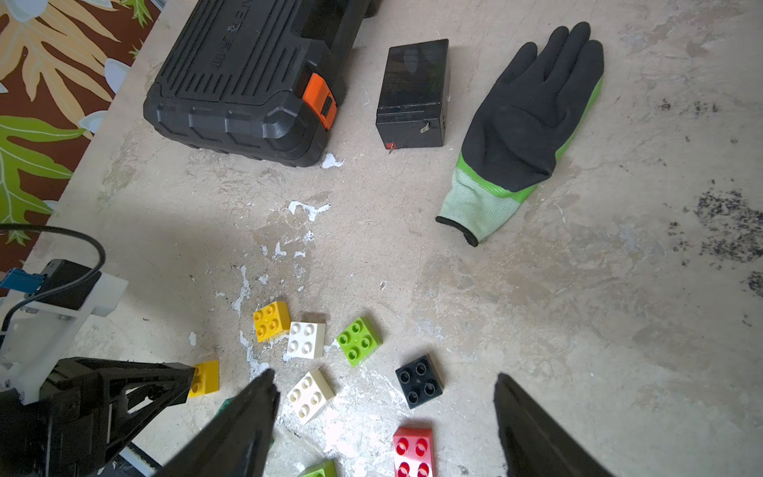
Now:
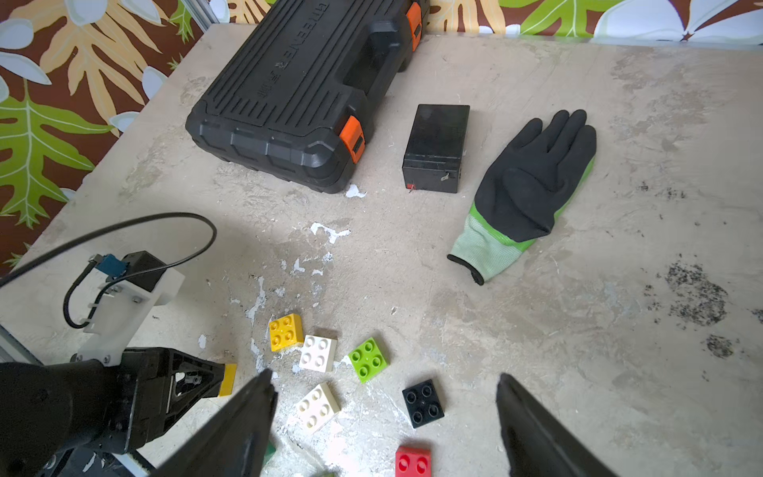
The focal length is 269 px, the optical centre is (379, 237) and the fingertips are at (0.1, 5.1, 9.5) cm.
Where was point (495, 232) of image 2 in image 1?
[487, 184]
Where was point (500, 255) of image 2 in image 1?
[495, 210]
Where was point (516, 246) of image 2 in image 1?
[512, 197]
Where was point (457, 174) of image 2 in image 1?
[439, 123]
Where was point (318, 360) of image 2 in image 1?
[305, 347]
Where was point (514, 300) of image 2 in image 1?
[514, 259]
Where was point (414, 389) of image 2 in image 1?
[408, 368]
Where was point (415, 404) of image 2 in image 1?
[410, 383]
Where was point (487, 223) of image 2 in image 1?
[477, 175]
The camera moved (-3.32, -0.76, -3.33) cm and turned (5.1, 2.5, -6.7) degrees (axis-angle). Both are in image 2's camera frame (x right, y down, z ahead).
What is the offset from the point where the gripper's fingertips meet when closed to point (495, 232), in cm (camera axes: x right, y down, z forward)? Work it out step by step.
In image 1: (487, 184)
Lens distortion: small
Without the rotation = (487, 184) rotated by (-5.1, -2.5, 6.7) degrees = (476, 221)
Parallax in x = 476 - 495 = -19 px
Pixels from centre = 476 - 379 = 97 px
Depth = (focal length · move right - pixels from centre · move ahead) / parallax = (269 · (-3.32) - 97 · (-3.33)) / (-19) = (-893.08 - (-323.01)) / (-19) = -570.07 / (-19) = 30.0 cm
Right of the camera = (x - centre x) · depth / focal length = (495 - 379) · 30.0 / 269 = 12.9 cm
Down from the camera = (y - centre y) · depth / focal length = (232 - 237) · 30.0 / 269 = -0.6 cm
From the fingertips = (right, down, depth) - fingertips = (12.9, -0.6, 30.0) - (0.1, 5.1, 9.5) = (12.8, -5.7, 20.5) cm
Between the fingers? no
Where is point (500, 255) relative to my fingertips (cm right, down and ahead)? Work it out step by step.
In image 1: (495, 210)
Lens distortion: small
Without the rotation = (495, 210) rotated by (-5.1, -2.5, 6.7) degrees = (482, 247)
Parallax in x = 482 - 500 = -18 px
Pixels from centre = 482 - 379 = 103 px
Depth = (focal length · move right - pixels from centre · move ahead) / parallax = (269 · (-3.32) - 103 · (-3.33)) / (-18) = (-893.08 - (-342.99)) / (-18) = -550.09 / (-18) = 30.6 cm
Right of the camera ≈ 13.8 cm
Down from the camera ≈ 1.9 cm
From the fingertips = (right, down, depth) - fingertips = (13.8, 1.9, 30.6) - (0.1, 5.1, 9.5) = (13.7, -3.2, 21.1) cm
Between the fingers? no
